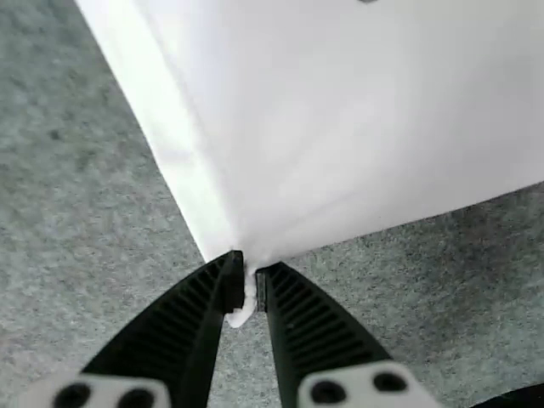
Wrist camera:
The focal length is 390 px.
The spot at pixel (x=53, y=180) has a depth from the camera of 160 mm.
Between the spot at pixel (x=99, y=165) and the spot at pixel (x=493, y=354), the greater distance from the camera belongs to the spot at pixel (x=493, y=354).
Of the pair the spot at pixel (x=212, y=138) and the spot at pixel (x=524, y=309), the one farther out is the spot at pixel (x=524, y=309).
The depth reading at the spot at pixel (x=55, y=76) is 138 mm.
